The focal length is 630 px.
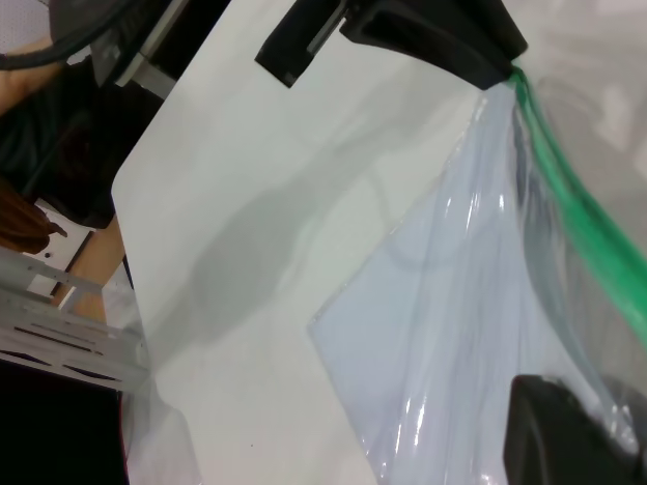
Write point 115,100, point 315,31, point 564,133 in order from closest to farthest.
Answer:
point 315,31 < point 564,133 < point 115,100

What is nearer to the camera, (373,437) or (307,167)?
(373,437)

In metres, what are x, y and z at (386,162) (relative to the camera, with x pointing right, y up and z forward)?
(0.045, 0.057, 0.449)

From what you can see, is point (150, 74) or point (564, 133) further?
point (150, 74)

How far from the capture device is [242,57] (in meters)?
0.71

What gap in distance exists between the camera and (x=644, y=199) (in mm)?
297

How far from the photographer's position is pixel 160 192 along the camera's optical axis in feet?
2.43

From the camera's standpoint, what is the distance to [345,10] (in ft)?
0.87

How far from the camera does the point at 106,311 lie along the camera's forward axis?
1.59 metres

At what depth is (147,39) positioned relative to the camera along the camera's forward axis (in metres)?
1.34

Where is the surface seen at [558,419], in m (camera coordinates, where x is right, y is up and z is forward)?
(0.038, -0.029, 0.104)

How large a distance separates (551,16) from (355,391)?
0.840 ft

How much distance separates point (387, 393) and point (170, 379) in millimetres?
263

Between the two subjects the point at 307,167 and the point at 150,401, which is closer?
the point at 307,167

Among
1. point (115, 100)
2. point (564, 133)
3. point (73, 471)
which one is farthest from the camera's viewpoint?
point (115, 100)

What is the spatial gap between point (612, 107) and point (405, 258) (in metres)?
0.14

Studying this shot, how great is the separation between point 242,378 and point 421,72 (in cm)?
26.4

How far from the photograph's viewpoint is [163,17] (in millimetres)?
1318

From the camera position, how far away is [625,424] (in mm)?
110

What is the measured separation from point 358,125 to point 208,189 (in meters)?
0.21

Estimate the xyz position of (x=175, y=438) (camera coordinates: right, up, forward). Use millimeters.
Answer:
(-256, -341, 1093)

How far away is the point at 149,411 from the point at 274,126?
796 millimetres

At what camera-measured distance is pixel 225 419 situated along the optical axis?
477 mm
